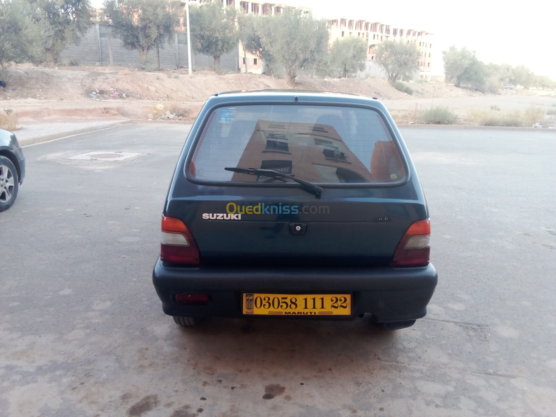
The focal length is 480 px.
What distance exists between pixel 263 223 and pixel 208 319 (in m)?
1.14

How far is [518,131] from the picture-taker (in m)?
18.7

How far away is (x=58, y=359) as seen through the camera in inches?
118

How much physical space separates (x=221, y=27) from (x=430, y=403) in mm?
48687

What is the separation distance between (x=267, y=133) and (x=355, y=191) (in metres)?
0.64

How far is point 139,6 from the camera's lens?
140 feet

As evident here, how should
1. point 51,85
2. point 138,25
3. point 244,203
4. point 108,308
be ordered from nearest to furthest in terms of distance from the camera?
point 244,203 → point 108,308 → point 51,85 → point 138,25

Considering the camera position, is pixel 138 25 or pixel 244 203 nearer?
pixel 244 203

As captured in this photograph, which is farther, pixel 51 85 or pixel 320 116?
pixel 51 85

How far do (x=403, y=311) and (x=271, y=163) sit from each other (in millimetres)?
1176

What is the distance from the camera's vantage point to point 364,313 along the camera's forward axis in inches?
112

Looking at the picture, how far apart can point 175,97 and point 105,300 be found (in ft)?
106

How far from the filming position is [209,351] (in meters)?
3.14

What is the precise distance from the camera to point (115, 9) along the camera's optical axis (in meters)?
43.1

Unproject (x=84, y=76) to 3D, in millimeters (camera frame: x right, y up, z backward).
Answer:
(-13291, 9080, -33094)

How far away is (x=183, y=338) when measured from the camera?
330 cm

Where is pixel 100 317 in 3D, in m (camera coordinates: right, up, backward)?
(-1.33, -0.81, -3.59)

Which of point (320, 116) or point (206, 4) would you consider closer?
point (320, 116)

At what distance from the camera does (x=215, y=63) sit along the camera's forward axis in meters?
48.7

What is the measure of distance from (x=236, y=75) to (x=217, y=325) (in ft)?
133

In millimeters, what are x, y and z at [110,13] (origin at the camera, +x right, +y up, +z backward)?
(-15045, 17576, -43219)

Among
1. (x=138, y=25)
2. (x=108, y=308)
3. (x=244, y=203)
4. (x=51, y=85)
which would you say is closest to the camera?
(x=244, y=203)

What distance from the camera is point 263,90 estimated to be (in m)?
3.69
